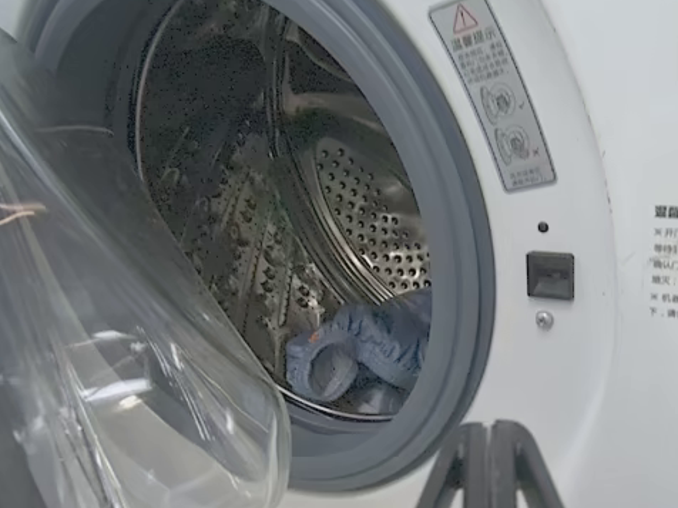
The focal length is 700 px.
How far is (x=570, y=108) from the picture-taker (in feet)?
0.859

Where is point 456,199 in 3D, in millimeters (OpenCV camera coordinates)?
(51, -24, 303)

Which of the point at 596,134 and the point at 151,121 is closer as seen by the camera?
the point at 596,134

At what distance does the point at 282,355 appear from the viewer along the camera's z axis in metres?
0.558

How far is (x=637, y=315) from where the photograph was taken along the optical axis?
10.09 inches

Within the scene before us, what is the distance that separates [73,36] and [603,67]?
0.284 metres

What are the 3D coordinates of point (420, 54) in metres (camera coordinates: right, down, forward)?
(0.034, -0.081, 0.293)

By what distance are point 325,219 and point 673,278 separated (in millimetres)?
464

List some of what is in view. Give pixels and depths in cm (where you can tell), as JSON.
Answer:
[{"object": "grey-blue seal", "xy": [423, 175]}, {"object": "steel drum", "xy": [296, 189], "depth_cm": 68.3}, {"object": "clothes", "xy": [375, 346], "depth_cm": 54.4}]

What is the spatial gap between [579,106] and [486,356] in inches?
5.04

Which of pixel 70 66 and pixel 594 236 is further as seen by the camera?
pixel 70 66

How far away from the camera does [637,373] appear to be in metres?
0.265

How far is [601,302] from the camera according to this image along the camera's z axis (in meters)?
0.278

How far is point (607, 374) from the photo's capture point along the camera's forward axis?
0.280 m

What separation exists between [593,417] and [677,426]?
0.135 feet

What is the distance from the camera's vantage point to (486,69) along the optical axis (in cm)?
27.8

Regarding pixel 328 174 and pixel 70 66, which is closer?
pixel 70 66

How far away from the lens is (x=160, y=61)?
50.7 centimetres
